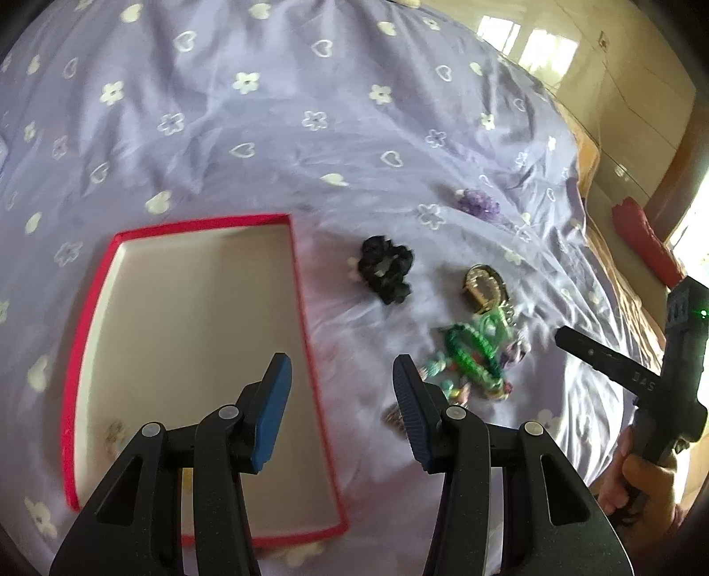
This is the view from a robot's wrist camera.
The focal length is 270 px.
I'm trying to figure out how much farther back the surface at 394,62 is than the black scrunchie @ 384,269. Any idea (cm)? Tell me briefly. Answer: Around 10.5 centimeters deeper.
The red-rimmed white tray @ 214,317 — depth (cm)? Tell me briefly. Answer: Estimated at 22.0 centimeters.
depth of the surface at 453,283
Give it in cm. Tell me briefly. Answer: Looks like 30.1 centimeters.
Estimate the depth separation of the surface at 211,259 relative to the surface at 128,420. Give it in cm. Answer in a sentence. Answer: The surface at 211,259 is farther by 10.7 centimeters.
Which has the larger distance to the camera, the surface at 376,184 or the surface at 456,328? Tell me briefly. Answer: The surface at 376,184, by depth.
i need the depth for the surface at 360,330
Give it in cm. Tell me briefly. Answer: 24.2 centimeters from the camera.
